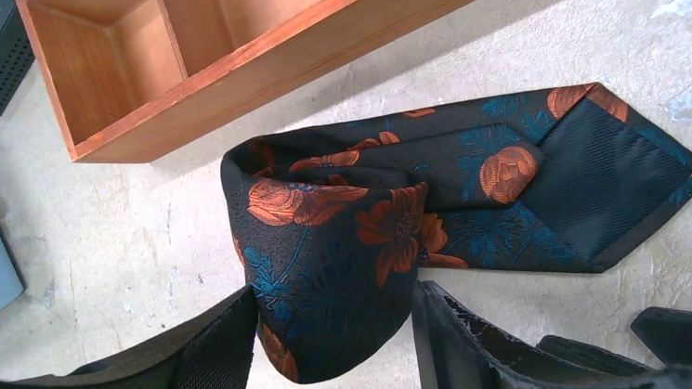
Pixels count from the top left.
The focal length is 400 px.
jaw tip to the wooden tray at [161, 65] distance: 7 in
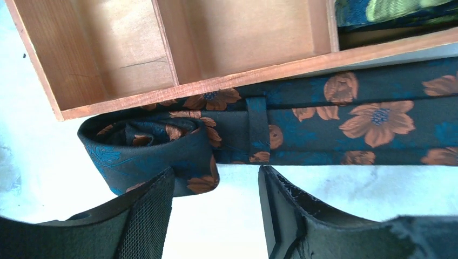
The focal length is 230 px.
jaw tip to the wooden tray at [125, 54] distance: 5 in
